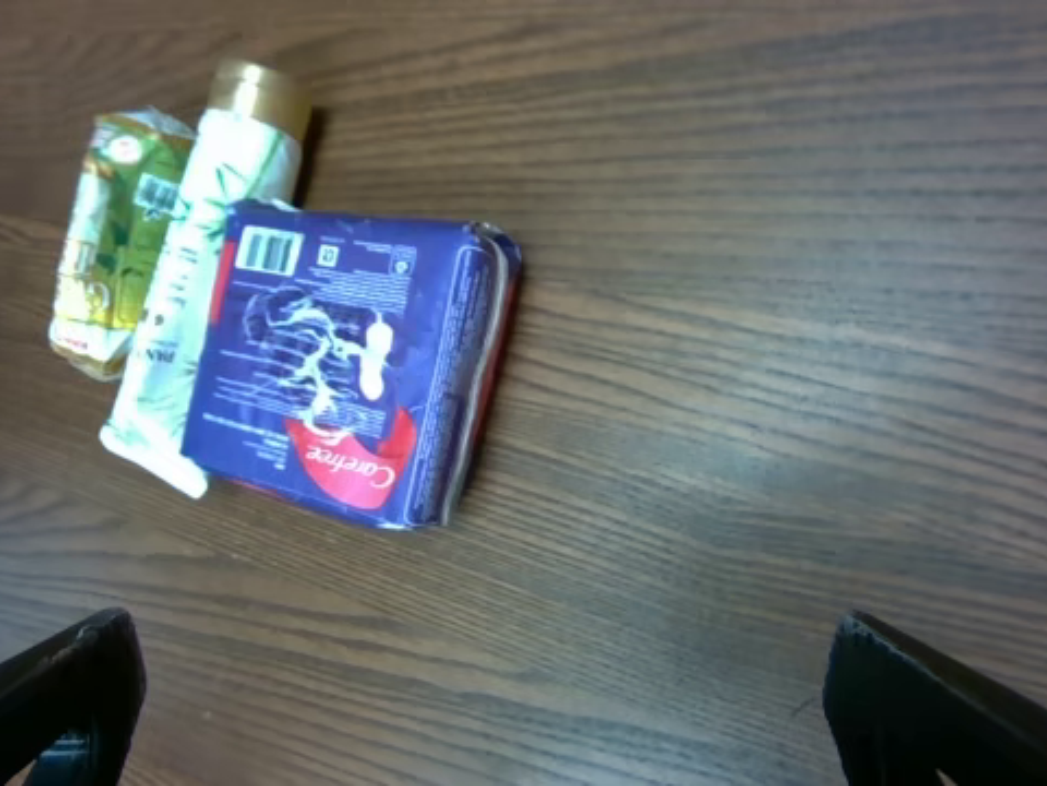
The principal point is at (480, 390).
Question: What is the position of the purple packet in mm, measured from the camera along the axes x right, y up, z forward?
Answer: (-46, 34, 279)

Question: Relative to the camera, what is the 3D location of the small barcode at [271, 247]? Give three values in mm along the axes x right, y up, z forward.
Answer: (-88, 60, 298)

